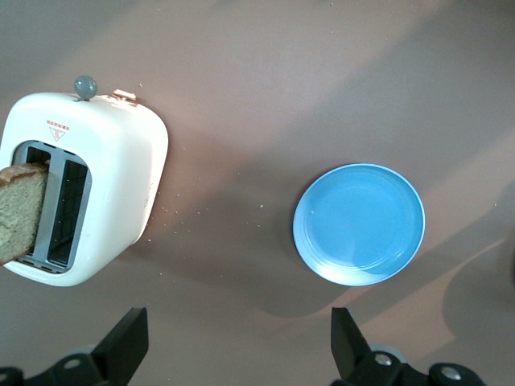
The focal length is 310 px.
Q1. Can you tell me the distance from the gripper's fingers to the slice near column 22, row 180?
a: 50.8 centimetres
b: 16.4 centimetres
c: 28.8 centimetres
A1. c

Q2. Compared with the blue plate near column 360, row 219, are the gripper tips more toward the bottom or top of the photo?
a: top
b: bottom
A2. b

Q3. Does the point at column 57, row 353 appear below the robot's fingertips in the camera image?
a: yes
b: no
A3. a

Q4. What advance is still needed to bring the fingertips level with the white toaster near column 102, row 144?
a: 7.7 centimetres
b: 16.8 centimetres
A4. b

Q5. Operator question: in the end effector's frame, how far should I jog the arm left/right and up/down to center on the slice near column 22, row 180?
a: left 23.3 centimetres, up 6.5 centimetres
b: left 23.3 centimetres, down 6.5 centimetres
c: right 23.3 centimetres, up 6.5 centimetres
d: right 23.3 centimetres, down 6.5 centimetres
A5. a

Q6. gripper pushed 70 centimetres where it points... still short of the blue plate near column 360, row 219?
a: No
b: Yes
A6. a

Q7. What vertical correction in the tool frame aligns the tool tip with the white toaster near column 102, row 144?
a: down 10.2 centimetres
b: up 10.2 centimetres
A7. b

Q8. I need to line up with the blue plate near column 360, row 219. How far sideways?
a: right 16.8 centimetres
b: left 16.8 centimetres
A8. a

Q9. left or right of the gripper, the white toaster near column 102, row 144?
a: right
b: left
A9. b

